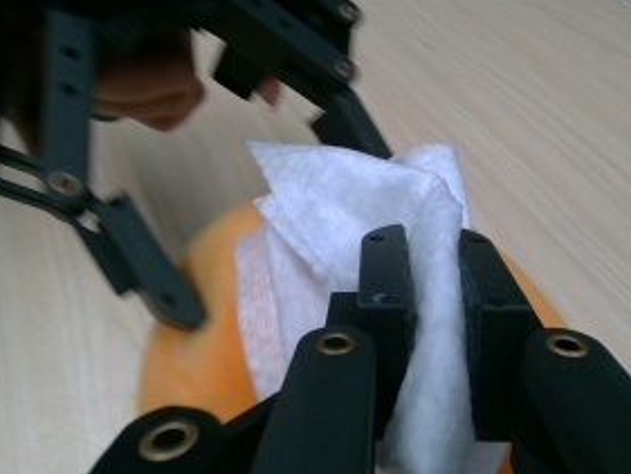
What is the distance between the camera and the point at [12, 113] in inches? Answer: 5.9 inches
Give me the direct distance from the point at [416, 117] to the point at [12, 113]. Answer in inches. Answer: 9.3 inches
How far does the point at [447, 257] lie from the point of view of this shot in inches? Answer: 3.5 inches
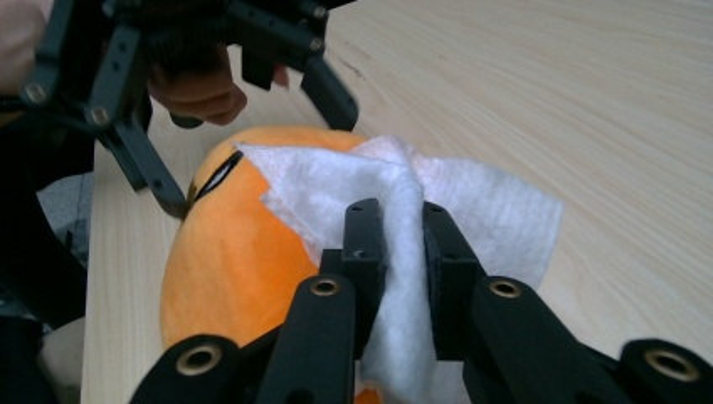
What is the distance between the camera and the point at [486, 128] in inches? Answer: 11.0 inches
Give me the direct distance from the point at [231, 127] to the point at [668, 42]. Answer in inches. Answer: 15.7 inches
How far does the point at [407, 302] lie from the point of view of this shot in inches? Answer: 3.0 inches
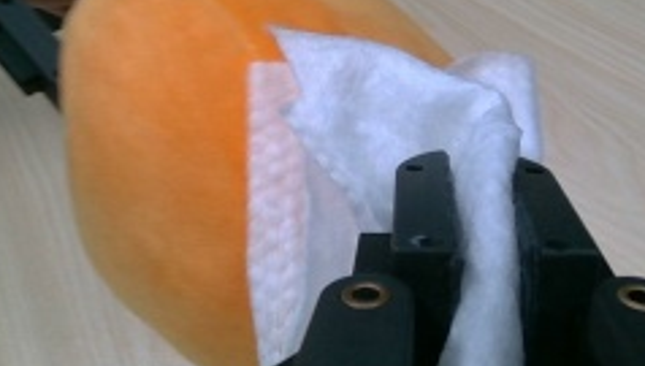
What is the distance between the camera and the point at [437, 223] in inches? Answer: 3.0 inches
Give me the direct distance from the point at [28, 321] to the point at [510, 204]. Answer in inches. Answer: 8.4 inches
How far does the point at [6, 177] lie from the point of view of this shot in inches? Answer: 12.0 inches
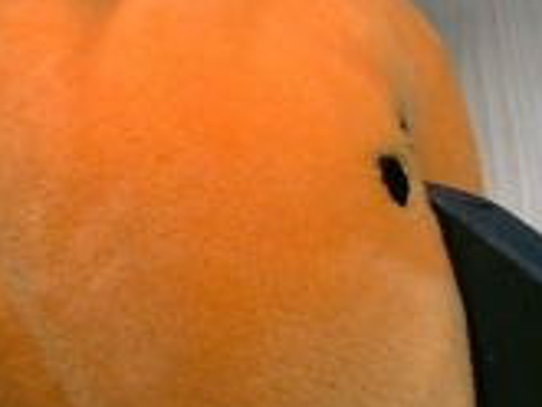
What is the distance between the camera and the point at [110, 362] in inches? Answer: 2.8 inches
Give me the direct distance from the point at [54, 116] to the point at [41, 27]. Answer in inches. Answer: 0.6 inches
How far does the point at [310, 50] lie from the point of view of this shot in inches? Answer: 3.6 inches
